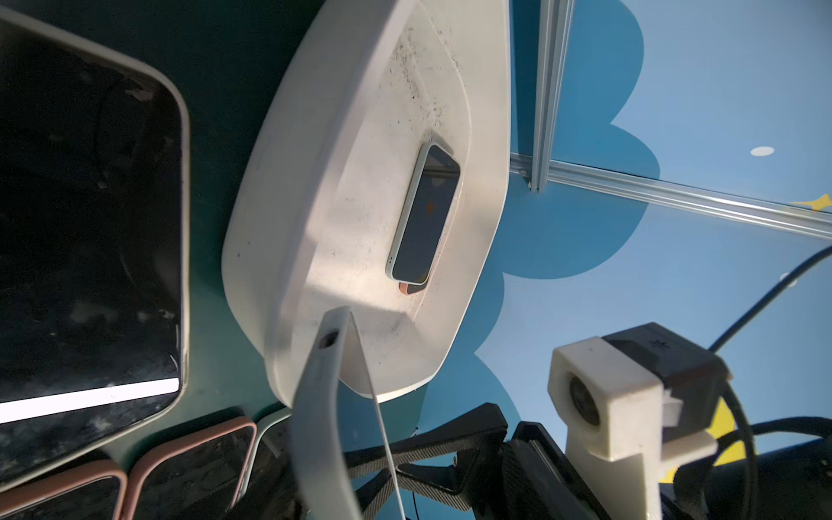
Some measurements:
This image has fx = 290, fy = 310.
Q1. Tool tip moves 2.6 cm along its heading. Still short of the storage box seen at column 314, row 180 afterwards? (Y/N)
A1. Y.

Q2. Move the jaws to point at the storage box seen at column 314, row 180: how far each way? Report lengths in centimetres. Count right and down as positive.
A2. (-3.6, -7.0)

